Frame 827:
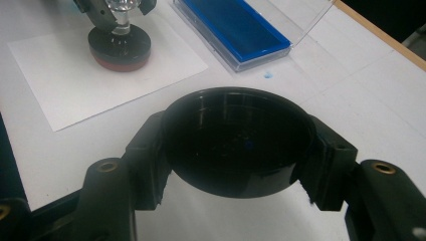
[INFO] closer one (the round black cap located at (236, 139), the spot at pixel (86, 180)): The spot at pixel (86, 180).
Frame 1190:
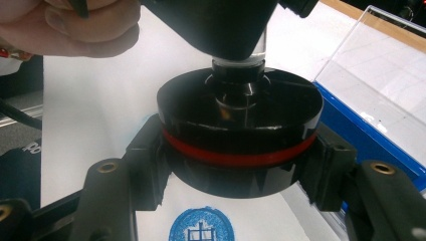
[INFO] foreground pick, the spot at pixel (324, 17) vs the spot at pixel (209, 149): The spot at pixel (209, 149).
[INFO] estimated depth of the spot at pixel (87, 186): 6 centimetres.
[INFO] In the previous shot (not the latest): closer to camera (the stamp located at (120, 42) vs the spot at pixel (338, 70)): The stamp located at (120, 42).
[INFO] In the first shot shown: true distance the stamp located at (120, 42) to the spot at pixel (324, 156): 18 centimetres.
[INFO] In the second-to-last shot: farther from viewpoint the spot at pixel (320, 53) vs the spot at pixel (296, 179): The spot at pixel (320, 53).
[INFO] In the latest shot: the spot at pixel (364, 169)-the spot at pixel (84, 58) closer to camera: The spot at pixel (364, 169).
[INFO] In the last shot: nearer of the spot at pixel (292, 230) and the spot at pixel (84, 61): The spot at pixel (292, 230).
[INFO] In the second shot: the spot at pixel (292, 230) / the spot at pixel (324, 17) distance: 38 centimetres.
